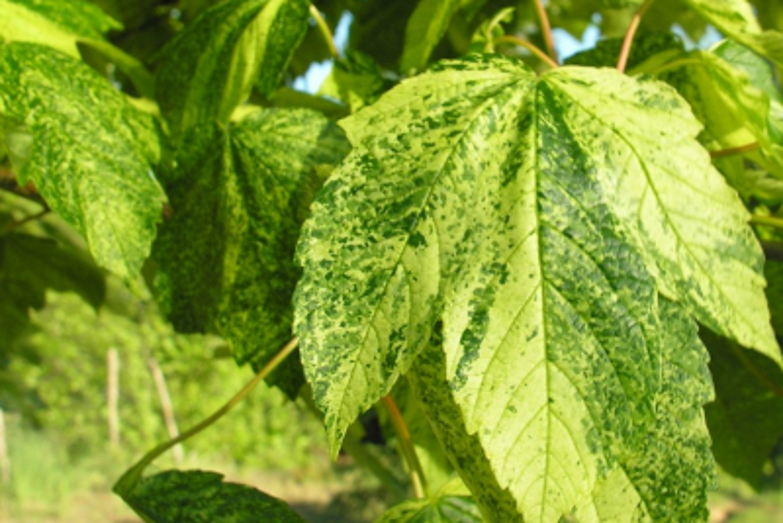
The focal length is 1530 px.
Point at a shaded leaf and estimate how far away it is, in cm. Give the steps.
Position in the image: (243, 230)
Edges: (218, 333), (273, 110)
Apparent size = √((273 - 218)² + (333 - 110)²) = 230 px
True size ≈ 8.0 cm
Distance from the camera = focal length × true size / apparent size = 1530 × 8.0 / 230 = 53.2 cm
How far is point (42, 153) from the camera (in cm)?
52.1
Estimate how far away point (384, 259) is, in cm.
45.0
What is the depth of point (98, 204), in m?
0.52
